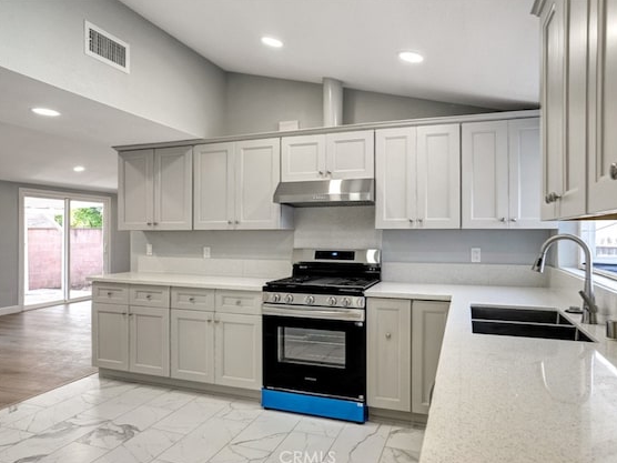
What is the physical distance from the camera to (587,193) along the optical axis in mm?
1002

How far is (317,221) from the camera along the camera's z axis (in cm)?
365

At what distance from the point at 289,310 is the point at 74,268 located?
22.0 ft

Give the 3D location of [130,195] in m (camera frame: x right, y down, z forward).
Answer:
(-1.73, -0.35, 4.03)

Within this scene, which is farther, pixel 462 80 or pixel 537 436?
pixel 462 80

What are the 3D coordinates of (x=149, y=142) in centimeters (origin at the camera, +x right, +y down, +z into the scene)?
(-147, -82, 385)

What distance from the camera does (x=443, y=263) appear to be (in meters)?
3.35

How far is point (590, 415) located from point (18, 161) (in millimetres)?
7086

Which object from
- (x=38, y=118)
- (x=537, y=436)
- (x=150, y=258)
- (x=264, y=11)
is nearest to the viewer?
(x=537, y=436)

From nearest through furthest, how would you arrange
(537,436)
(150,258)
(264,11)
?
(537,436)
(264,11)
(150,258)

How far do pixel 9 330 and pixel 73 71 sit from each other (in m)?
4.90

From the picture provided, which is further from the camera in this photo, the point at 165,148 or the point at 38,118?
the point at 165,148

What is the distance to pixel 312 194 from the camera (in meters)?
3.23

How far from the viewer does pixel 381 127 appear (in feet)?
10.5

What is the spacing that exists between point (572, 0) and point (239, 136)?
281cm

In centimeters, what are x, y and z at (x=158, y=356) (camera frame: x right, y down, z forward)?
(-128, 106, 354)

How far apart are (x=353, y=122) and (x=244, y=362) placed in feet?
7.16

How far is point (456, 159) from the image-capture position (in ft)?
9.96

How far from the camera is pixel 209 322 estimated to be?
3359 millimetres

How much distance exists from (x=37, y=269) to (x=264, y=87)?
20.0ft

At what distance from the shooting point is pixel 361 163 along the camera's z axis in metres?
3.25

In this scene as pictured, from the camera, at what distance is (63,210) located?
790 centimetres

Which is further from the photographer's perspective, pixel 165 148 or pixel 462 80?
pixel 165 148
